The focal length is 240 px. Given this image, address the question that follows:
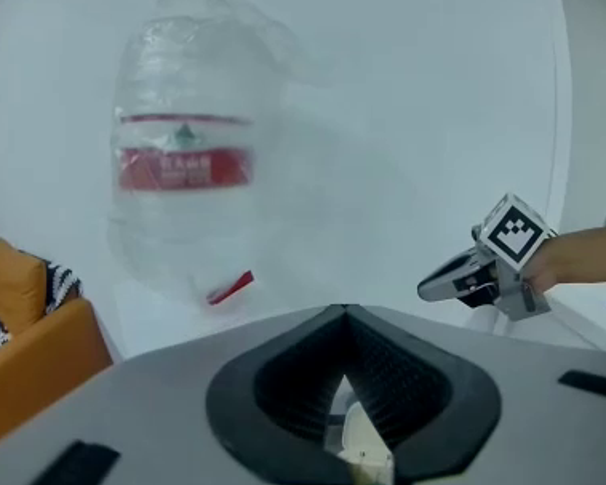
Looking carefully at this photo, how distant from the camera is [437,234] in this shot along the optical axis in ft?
2.227

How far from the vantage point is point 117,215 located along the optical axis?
33.0 cm

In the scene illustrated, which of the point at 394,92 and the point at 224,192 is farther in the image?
the point at 394,92

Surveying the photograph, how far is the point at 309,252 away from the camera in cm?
73.5

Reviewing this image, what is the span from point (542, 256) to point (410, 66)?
596mm

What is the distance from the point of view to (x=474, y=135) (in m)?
0.556

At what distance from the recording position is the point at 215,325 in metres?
0.426

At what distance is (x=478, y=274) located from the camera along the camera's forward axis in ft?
0.890

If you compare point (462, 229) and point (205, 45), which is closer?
point (205, 45)

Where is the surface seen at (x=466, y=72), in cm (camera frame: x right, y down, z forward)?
(47.7, -48.3, 49.0)

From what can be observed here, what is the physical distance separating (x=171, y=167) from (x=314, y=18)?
1.926 feet

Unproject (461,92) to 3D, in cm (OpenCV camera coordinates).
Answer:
(46.0, -42.4, 51.5)

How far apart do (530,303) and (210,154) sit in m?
0.480

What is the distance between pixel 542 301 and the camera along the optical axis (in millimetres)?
234

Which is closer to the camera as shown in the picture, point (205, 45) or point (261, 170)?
point (205, 45)

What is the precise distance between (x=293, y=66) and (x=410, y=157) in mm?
410

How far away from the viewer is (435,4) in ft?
1.376

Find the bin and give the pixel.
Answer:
(366, 476)
